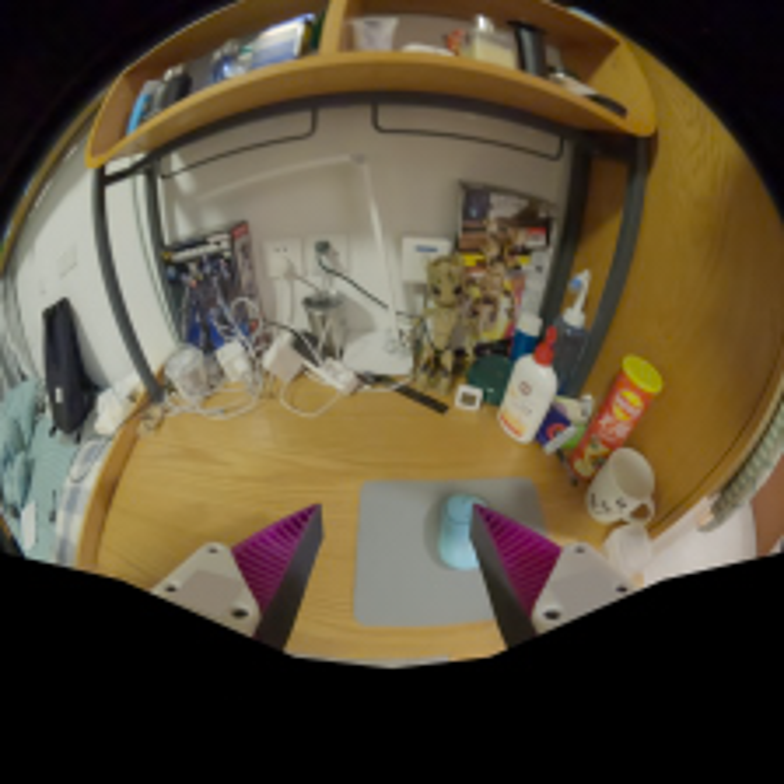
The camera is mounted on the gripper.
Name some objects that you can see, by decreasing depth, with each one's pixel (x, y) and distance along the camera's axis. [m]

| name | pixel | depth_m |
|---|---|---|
| white power adapter | [232, 358] | 0.563 |
| white power adapter | [281, 358] | 0.548 |
| white cable | [173, 407] | 0.519 |
| light blue bottle | [572, 341] | 0.477 |
| white glue bottle | [530, 393] | 0.420 |
| white mug | [624, 481] | 0.356 |
| light blue bottle | [453, 537] | 0.335 |
| gray mat | [400, 579] | 0.325 |
| red chip can | [638, 383] | 0.288 |

